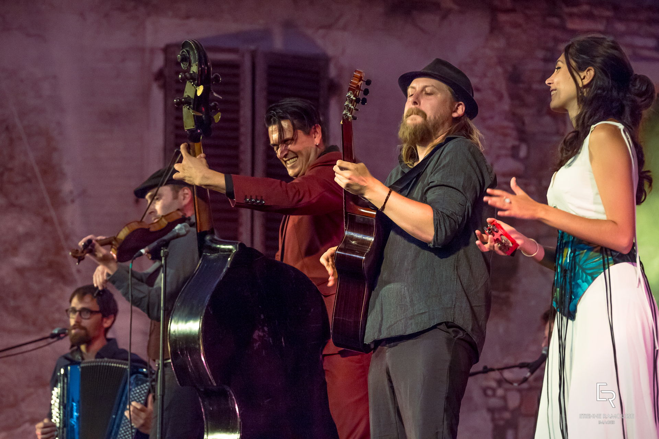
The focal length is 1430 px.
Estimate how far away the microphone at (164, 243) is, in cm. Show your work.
Edges: (132, 260), (187, 223)
True span across the view ≈ 34.8 cm
Span in the image = √((187 - 132)² + (260 - 223)²) = 66 px
Depth = focal length · true span / span in the image = 1430 · 34.8 / 66 = 754.0 cm
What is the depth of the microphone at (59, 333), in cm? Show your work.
Edges: (49, 334), (67, 332)
True span across the view ≈ 12.7 cm
Span in the image = √((67 - 49)² + (334 - 332)²) = 18 px
Depth = focal length · true span / span in the image = 1430 · 12.7 / 18 = 1008.9 cm
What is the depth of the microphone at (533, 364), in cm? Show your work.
Edges: (548, 351), (517, 383)
True span across the view ≈ 31.0 cm
Span in the image = √((548 - 517)² + (383 - 351)²) = 45 px
Depth = focal length · true span / span in the image = 1430 · 31.0 / 45 = 985.1 cm
